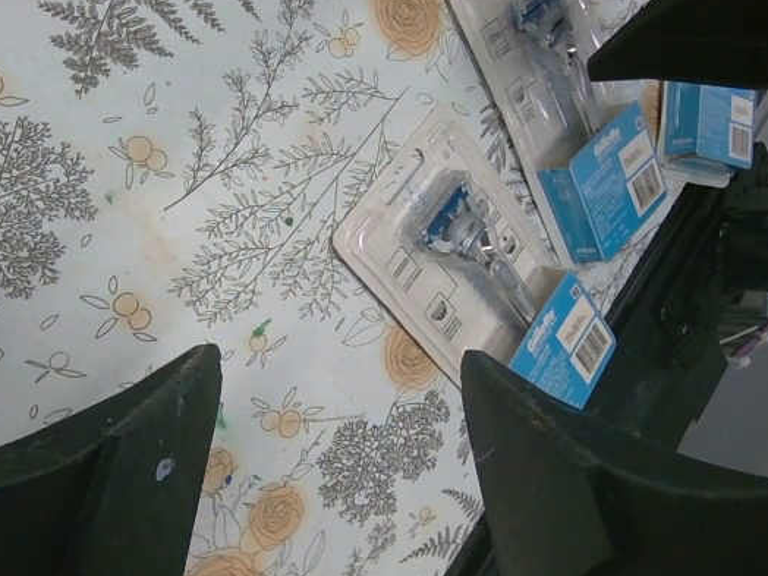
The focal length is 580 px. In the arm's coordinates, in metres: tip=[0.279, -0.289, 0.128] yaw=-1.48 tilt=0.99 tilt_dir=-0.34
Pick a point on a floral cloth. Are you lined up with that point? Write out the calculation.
Floral cloth: at (139, 125)
Spot straight below the gripper: (204, 332)
Gap right in the image ~ -0.027 m
Gap up in the image ~ 0.082 m
Image right, in the arm's axes = (cos(yaw), sin(yaw)) = (cos(-1.48), sin(-1.48)) = (0.091, -0.996)
Image up, in the arm's axes = (-sin(yaw), cos(yaw)) = (0.996, 0.091)
Move = gap right * image right + gap up * image up = -0.027 * (0.091, -0.996) + 0.082 * (0.996, 0.091) = (0.079, 0.034) m
Target = tip + move = (0.279, -0.289) + (0.079, 0.034) = (0.358, -0.255) m
Length of the move = sqrt(0.079**2 + 0.034**2) = 0.086 m
Lined up (within 0.02 m)? 0.086 >= 0.02, so no
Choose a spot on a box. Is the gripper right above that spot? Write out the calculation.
Box: at (606, 195)
Spot straight below the gripper: (204, 332)
Gap right in the image ~ 0.237 m
Gap up in the image ~ 0.074 m
Image right, in the arm's axes = (cos(yaw), sin(yaw)) = (cos(-1.48), sin(-1.48)) = (0.091, -0.996)
Image up, in the arm's axes = (-sin(yaw), cos(yaw)) = (0.996, 0.091)
Move = gap right * image right + gap up * image up = 0.237 * (0.091, -0.996) + 0.074 * (0.996, 0.091) = (0.095, -0.229) m
Target = tip + move = (0.279, -0.289) + (0.095, -0.229) = (0.374, -0.518) m
Length of the move = sqrt(0.095**2 + (-0.229)**2) = 0.248 m
Lined up (within 0.02 m)? 0.248 >= 0.02, so no
